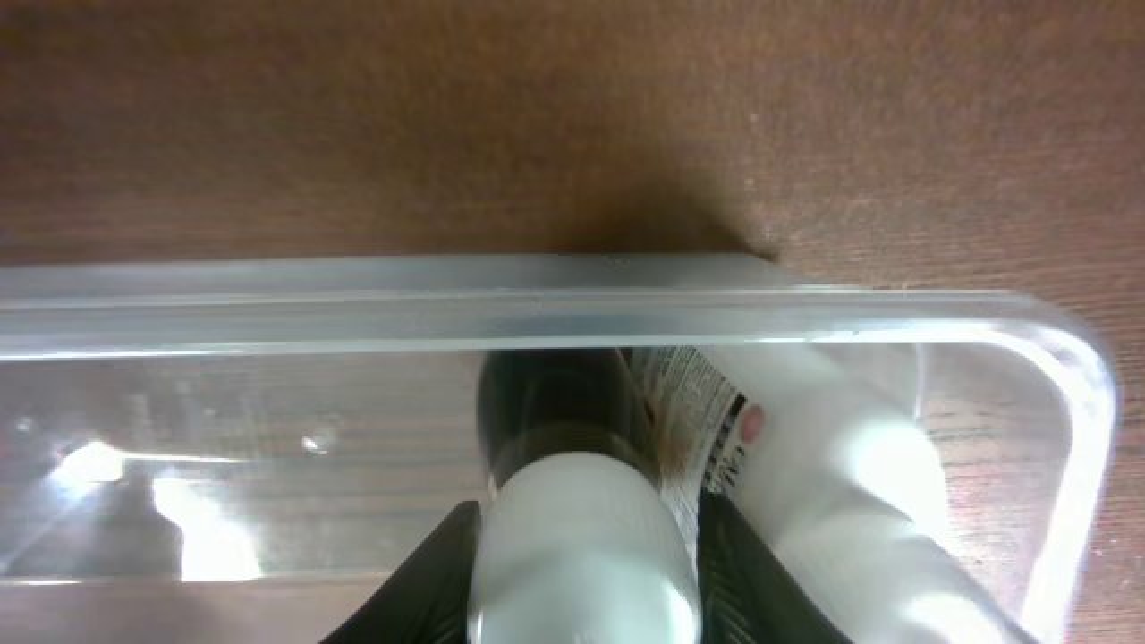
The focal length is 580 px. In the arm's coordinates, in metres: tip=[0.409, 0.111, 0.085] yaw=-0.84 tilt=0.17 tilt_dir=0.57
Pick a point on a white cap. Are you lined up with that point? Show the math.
White cap: pixel (582, 569)
Where the gripper would land: (560, 355)
Offset right in the picture ≈ 0.001 m
Offset up in the picture ≈ 0.011 m, after correcting for the viewing angle (in raw pixels, the point is below the landing spot)
Picture right, in the arm's axes = (cos(yaw), sin(yaw)) = (cos(-0.84), sin(-0.84)) = (0.667, -0.745)
Picture up, in the arm's axes = (-sin(yaw), cos(yaw)) = (0.745, 0.667)
Move = offset right × picture right + offset up × picture up = 0.001 × (0.667, -0.745) + 0.011 × (0.745, 0.667) = (0.009, 0.007) m
Goal = tip + move = (0.409, 0.111) + (0.009, 0.007) = (0.418, 0.118) m
Length of the move = √(0.009² + 0.007²) = 0.011 m
Lined up (within 0.02 m)? 0.011 < 0.02, so yes
